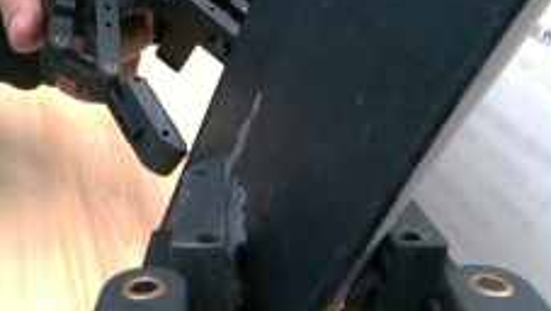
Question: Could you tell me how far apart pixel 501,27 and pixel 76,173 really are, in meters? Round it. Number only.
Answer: 0.37

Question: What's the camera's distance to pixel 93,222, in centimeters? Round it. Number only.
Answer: 35

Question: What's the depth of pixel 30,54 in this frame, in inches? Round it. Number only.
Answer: 11

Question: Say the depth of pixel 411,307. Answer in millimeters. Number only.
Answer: 75

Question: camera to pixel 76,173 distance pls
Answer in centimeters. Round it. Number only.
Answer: 39

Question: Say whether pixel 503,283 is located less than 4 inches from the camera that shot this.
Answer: yes

